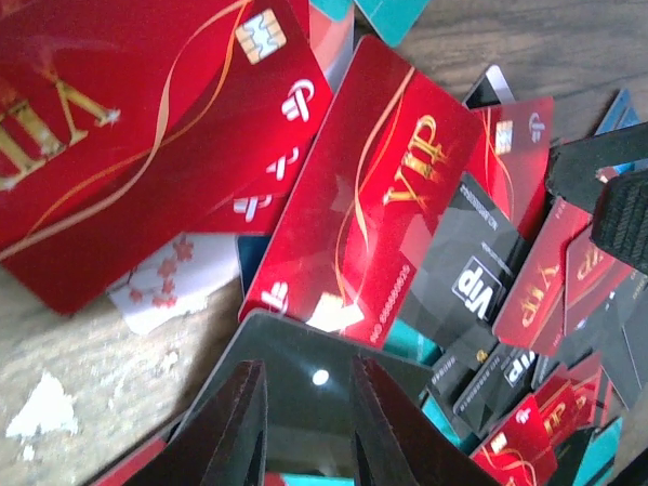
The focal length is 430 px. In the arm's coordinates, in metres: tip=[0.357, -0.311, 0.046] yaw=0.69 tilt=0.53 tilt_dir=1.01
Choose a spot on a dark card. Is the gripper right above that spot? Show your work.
Dark card: pixel (281, 345)
Where the gripper would land: (262, 333)
Error right in the image ≈ 0.006 m
Error up in the image ≈ -0.006 m
Image right, in the arm's axes = (cos(yaw), sin(yaw)) = (cos(0.69), sin(0.69)) = (0.771, 0.637)
Image up, in the arm's axes = (-sin(yaw), cos(yaw)) = (-0.637, 0.771)
Move = error right · image right + error up · image up = 0.006 · (0.771, 0.637) + (-0.006) · (-0.637, 0.771) = (0.008, -0.001) m
Goal = tip + move = (0.357, -0.311) + (0.008, -0.001) = (0.365, -0.312) m
Distance to move = √(0.008² + (-0.001)²) = 0.008 m
Lined up (within 0.02 m)? 0.008 < 0.02, so yes
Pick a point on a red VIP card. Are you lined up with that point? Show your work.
Red VIP card: pixel (372, 194)
Where the gripper would land: (262, 333)
Error right in the image ≈ 0.037 m
Error up in the image ≈ 0.036 m
Image right, in the arm's axes = (cos(yaw), sin(yaw)) = (cos(0.69), sin(0.69)) = (0.771, 0.637)
Image up, in the arm's axes = (-sin(yaw), cos(yaw)) = (-0.637, 0.771)
Move = error right · image right + error up · image up = 0.037 · (0.771, 0.637) + 0.036 · (-0.637, 0.771) = (0.006, 0.051) m
Goal = tip + move = (0.357, -0.311) + (0.006, 0.051) = (0.363, -0.260) m
Distance to move = √(0.006² + 0.051²) = 0.051 m
Lined up (within 0.02 m)? 0.051 ≥ 0.02, so no
